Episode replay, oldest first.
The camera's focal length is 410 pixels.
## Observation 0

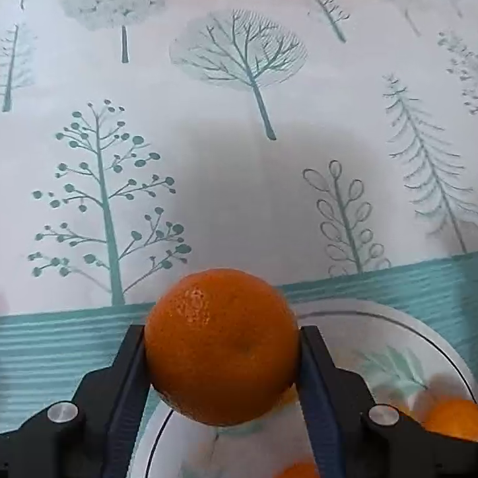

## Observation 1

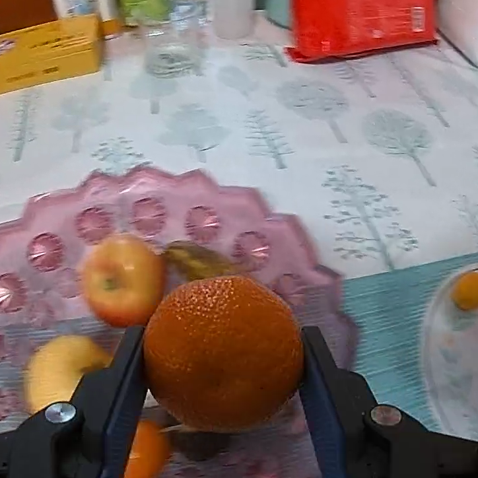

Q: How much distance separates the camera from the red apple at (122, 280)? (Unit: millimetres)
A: 257 millimeters, roughly.
